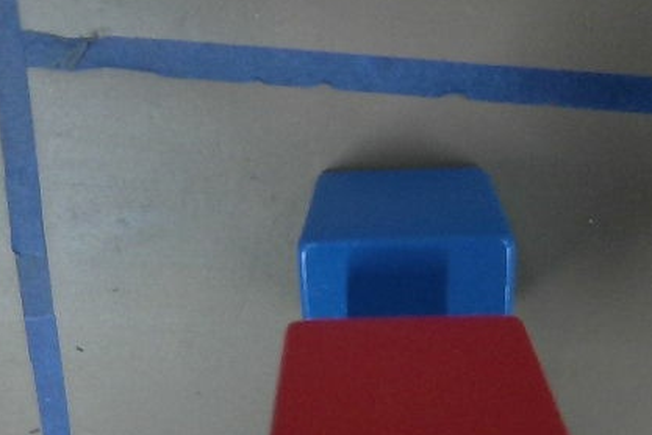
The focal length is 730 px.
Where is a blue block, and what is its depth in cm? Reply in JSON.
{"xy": [405, 241], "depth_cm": 16.4}
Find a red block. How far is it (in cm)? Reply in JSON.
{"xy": [421, 423], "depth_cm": 12.1}
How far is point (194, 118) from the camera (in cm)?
20.4
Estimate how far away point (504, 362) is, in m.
0.135
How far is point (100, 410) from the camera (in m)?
0.250
